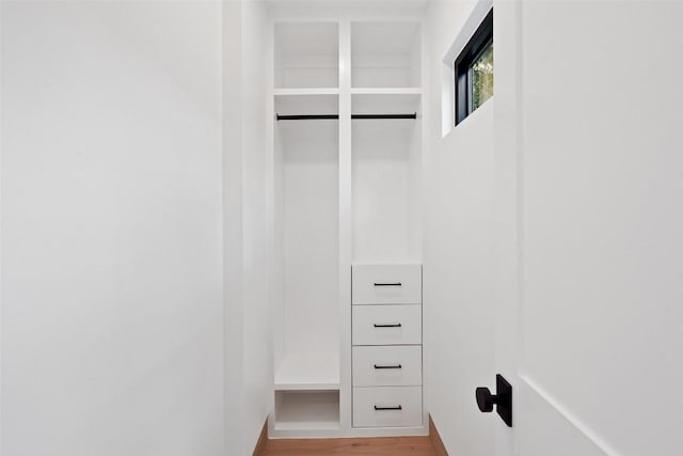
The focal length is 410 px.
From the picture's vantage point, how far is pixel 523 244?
0.71m

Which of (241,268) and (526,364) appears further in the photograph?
(241,268)

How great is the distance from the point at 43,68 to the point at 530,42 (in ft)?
2.79

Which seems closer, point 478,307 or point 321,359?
point 478,307

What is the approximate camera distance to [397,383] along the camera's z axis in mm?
2463

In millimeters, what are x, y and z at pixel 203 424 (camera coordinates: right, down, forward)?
(-515, 732, 1520)

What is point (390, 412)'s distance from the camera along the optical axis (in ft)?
8.08

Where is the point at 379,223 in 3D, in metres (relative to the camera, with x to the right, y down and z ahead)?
(0.28, -0.03, 2.98)

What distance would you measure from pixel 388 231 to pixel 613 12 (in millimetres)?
2531

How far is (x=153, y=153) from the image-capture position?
3.66 feet

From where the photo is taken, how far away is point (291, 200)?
2947mm

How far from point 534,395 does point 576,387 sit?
126 mm

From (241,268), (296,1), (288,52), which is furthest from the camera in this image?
(288,52)

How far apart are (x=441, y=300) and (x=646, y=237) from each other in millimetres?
1757

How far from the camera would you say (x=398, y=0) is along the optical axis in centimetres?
238

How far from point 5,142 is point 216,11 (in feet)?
4.24

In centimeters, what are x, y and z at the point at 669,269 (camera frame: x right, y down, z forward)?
(32, 4, 40)

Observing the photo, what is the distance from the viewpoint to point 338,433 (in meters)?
2.44

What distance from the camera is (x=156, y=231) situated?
114 cm

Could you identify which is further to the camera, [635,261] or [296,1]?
[296,1]

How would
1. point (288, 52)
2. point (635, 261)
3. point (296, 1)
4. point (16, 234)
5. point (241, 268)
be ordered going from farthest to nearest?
point (288, 52) → point (296, 1) → point (241, 268) → point (16, 234) → point (635, 261)

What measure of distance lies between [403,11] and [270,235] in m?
1.57

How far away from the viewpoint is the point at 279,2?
2.39 m
